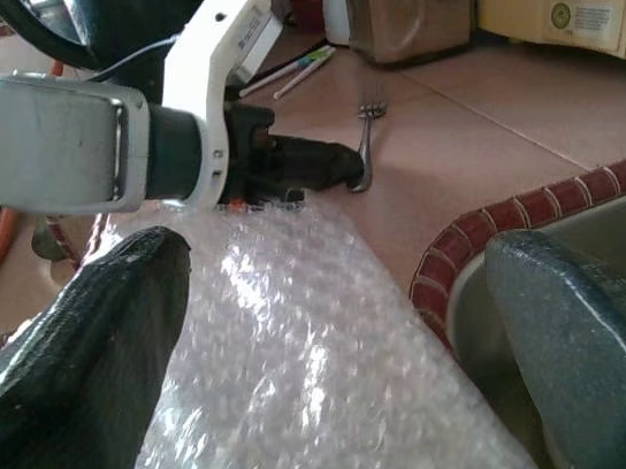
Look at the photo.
measured depth of the fork seen at column 366, row 138	362 mm
closer: point column 323, row 337 or point column 397, row 198	point column 323, row 337
point column 227, row 70 z distance from camera	224 mm
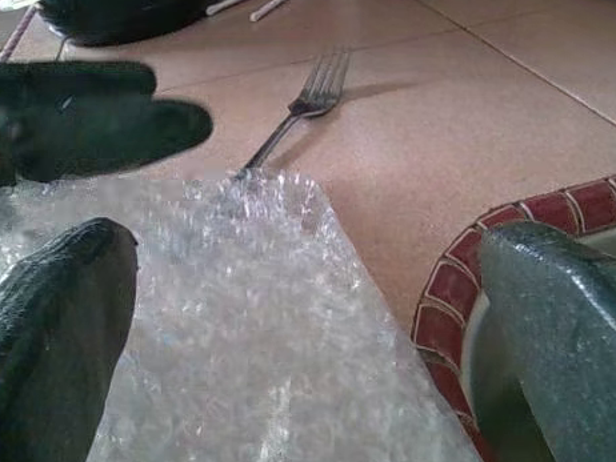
measured depth of the wrap seen at column 250, row 370	133 mm
closer: point column 300, row 340 or the fork seen at column 298, row 116	point column 300, row 340
point column 582, row 177 z distance from camera	231 mm
